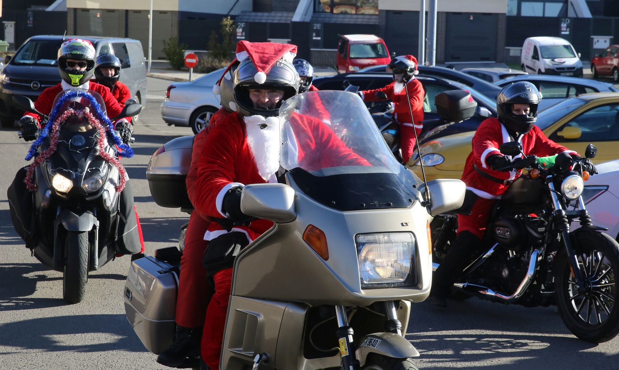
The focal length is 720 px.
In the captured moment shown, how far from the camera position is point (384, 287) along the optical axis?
2645 millimetres

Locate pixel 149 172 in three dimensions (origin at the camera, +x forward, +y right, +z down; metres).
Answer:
(3.91, -0.87, -0.07)

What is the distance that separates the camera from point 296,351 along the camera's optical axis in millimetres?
2840

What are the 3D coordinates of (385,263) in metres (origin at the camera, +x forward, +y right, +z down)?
(2.66, 0.28, 0.29)

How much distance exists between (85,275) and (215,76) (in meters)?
10.5

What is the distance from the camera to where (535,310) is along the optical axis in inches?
226

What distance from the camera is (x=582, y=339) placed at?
489 centimetres

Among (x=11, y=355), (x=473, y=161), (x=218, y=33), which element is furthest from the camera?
(x=218, y=33)

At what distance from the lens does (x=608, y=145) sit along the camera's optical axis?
25.1 ft

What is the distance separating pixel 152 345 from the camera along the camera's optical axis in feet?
11.8

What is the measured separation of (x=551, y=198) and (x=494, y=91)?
7.25 m

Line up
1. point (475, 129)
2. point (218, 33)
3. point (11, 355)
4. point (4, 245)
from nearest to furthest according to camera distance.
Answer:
point (11, 355)
point (4, 245)
point (475, 129)
point (218, 33)

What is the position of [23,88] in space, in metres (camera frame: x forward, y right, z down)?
(15.69, -6.21, -2.09)

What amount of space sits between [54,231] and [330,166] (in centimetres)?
345

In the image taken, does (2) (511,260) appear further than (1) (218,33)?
No

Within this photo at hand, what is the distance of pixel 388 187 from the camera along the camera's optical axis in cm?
279

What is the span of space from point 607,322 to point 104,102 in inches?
177

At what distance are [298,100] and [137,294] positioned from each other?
1.40m

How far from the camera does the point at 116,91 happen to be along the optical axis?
8.93 meters

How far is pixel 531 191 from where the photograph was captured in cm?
516

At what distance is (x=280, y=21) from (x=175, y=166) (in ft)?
140

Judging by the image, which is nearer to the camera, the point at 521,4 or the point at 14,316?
the point at 14,316

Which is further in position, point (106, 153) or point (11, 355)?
point (106, 153)
